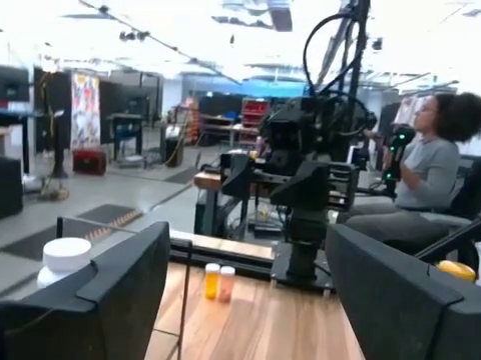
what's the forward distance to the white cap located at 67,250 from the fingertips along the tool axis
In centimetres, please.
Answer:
Still 22.4 centimetres.
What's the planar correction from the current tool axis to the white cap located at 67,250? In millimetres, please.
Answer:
Move the gripper 191 millimetres left and 145 millimetres down.
